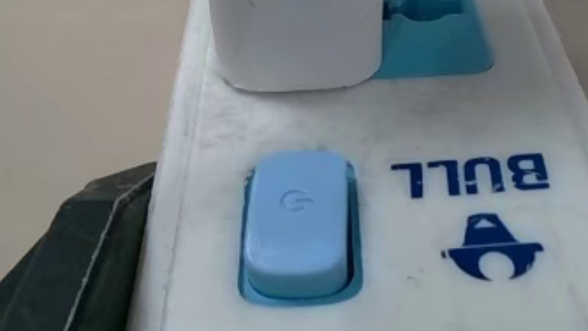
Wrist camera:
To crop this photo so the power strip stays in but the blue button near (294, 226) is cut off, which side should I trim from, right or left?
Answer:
Left.
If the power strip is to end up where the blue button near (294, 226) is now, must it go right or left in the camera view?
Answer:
Left.
